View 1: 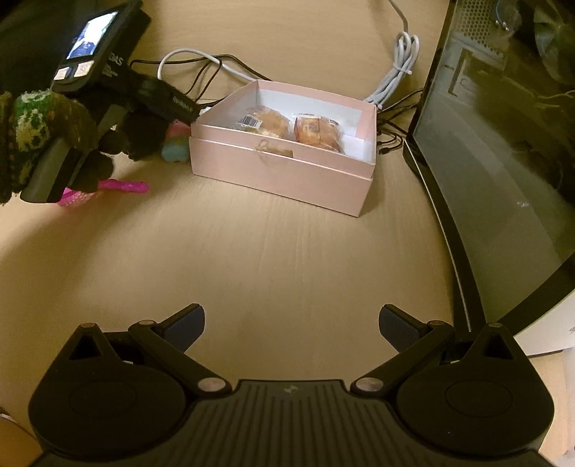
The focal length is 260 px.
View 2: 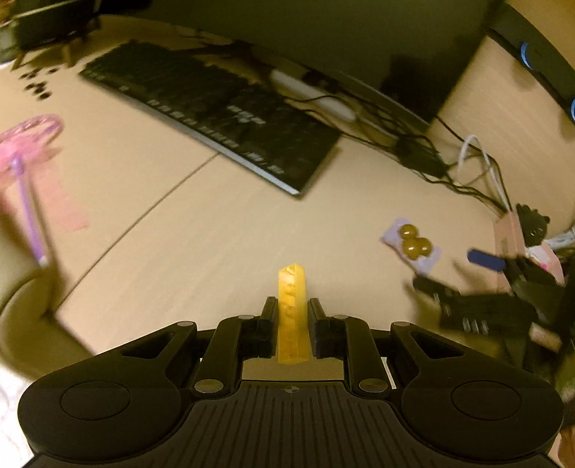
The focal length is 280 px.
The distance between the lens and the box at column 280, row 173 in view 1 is 25.3 cm.
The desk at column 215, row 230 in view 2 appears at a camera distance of 25.8 cm.
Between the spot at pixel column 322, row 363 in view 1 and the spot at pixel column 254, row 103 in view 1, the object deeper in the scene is the spot at pixel column 254, row 103 in view 1.
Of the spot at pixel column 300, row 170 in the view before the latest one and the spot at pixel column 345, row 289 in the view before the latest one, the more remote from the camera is the spot at pixel column 300, row 170 in the view before the latest one.
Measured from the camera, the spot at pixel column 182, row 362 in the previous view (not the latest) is 6.0 cm away.
